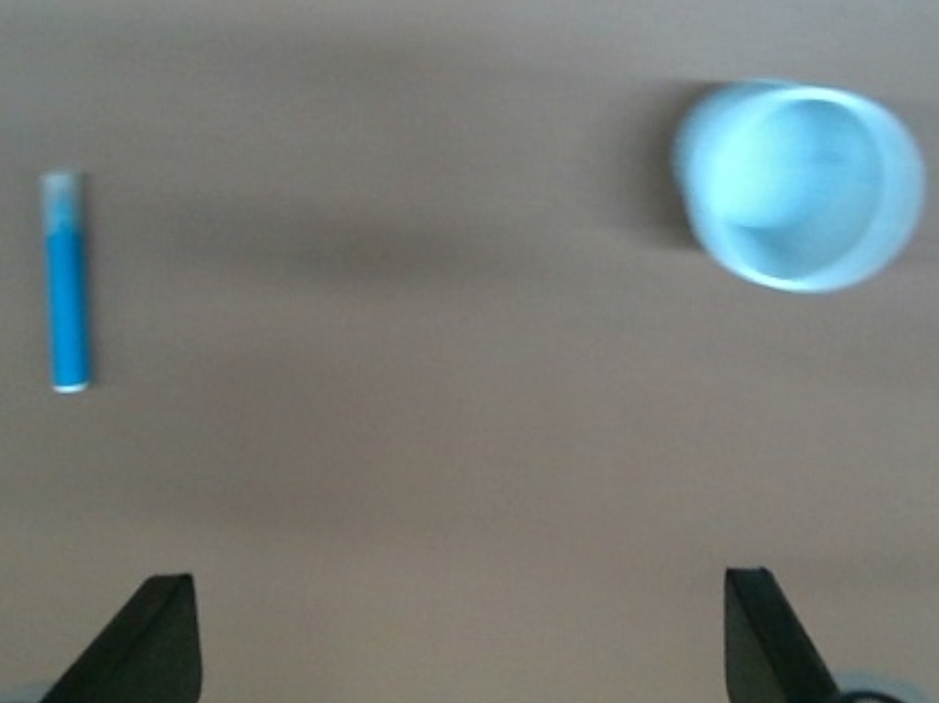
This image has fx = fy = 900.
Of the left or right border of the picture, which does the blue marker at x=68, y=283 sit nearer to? Left
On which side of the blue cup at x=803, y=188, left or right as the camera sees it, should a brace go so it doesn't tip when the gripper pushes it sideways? Right
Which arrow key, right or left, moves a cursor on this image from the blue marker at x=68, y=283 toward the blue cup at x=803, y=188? Right
